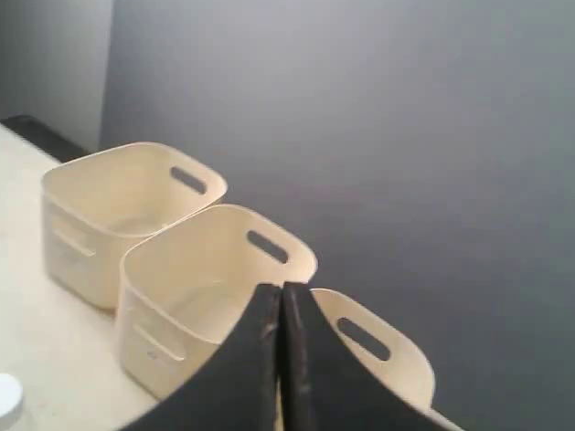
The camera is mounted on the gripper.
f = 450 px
Is the spot at (562, 304) or is the bins at (191, 296) the farther one from the camera? spot at (562, 304)
If you measured from the camera, would the spot at (348, 372) or the spot at (40, 77) be closer? spot at (348, 372)
Tell me how far into the scene the spot at (154, 325) sits, measured from the camera. Report lengths in millimeters. Number only. 477
How far away from the viewer does the spot at (28, 403) sit (millimeters)? Number only. 489
Please tell me the depth of the spot at (84, 15) as seen from the camera. Report lengths in millimeters. Number only. 1082
What's the camera depth reading for the spot at (44, 289) (millimeters)? Number only. 611
